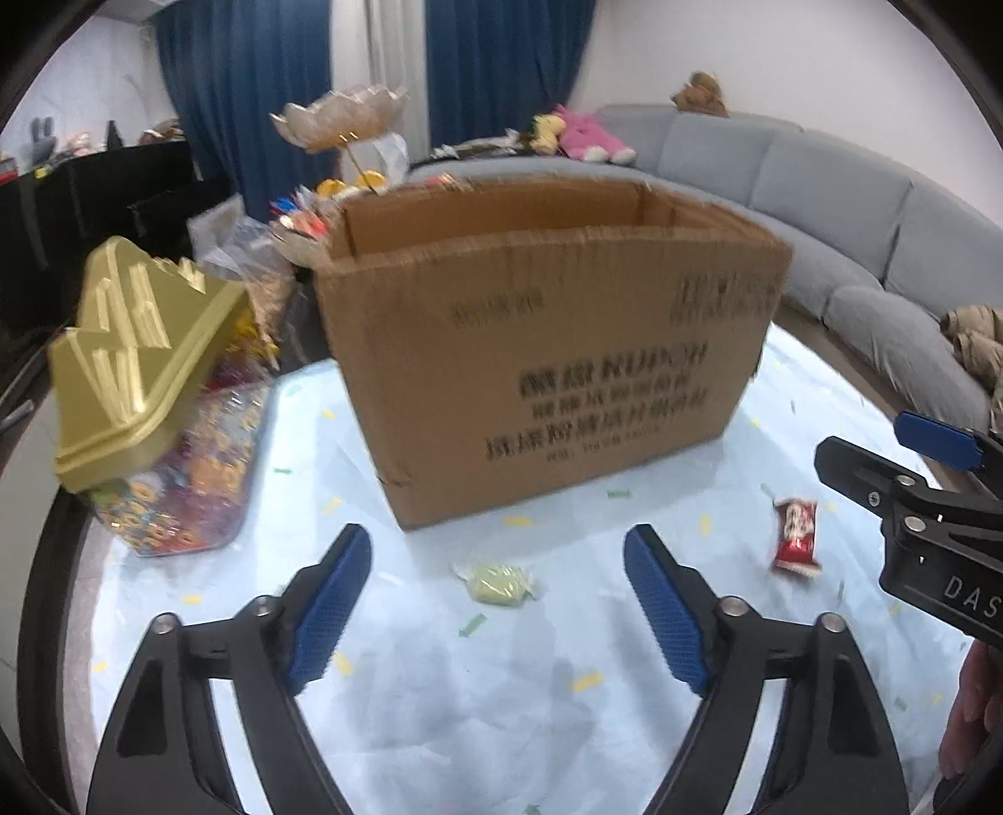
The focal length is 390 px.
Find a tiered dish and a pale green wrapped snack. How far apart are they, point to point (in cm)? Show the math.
Tiered dish: pixel (338, 120), depth ≈ 32.9 cm
Pale green wrapped snack: pixel (501, 583), depth ≈ 17.4 cm
Difference across the image ≈ 48.8 cm
Depth difference = 32.9 − 17.4 = 15.5 cm
Total distance = √(difference across the image² + depth difference²) = √(48.8² + 15.5²) = 51.2 cm
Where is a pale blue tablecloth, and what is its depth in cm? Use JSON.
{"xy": [438, 703], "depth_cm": 13.7}
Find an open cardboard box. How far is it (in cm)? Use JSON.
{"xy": [551, 352], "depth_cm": 14.7}
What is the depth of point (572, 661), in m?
0.150
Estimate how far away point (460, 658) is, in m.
0.153
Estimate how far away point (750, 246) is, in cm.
13.5
